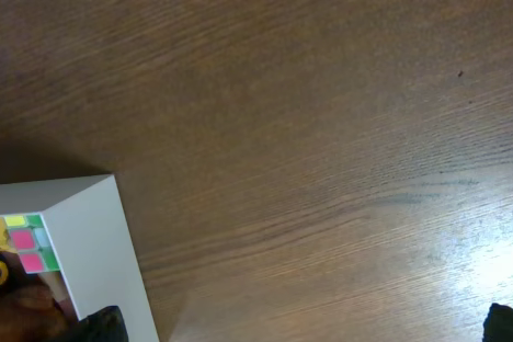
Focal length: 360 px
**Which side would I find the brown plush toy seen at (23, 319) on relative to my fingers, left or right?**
I'd say left.

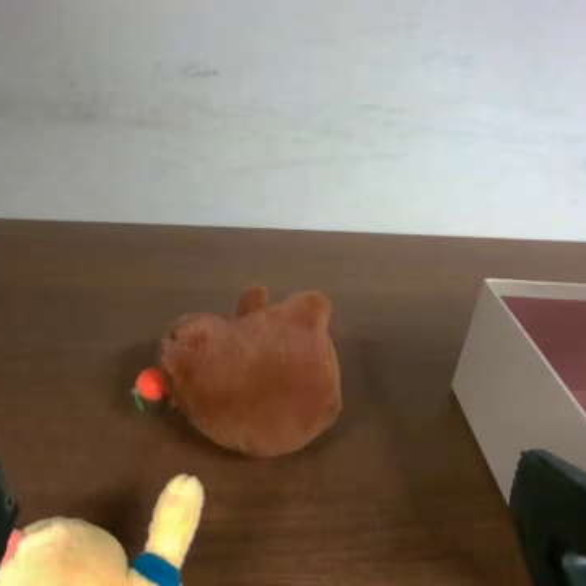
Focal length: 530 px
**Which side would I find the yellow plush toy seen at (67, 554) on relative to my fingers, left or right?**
I'd say left.

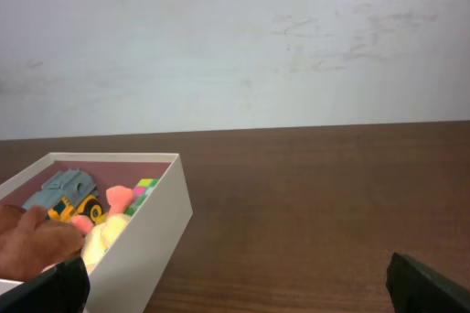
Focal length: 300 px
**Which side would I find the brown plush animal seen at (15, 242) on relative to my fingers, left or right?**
I'd say left.

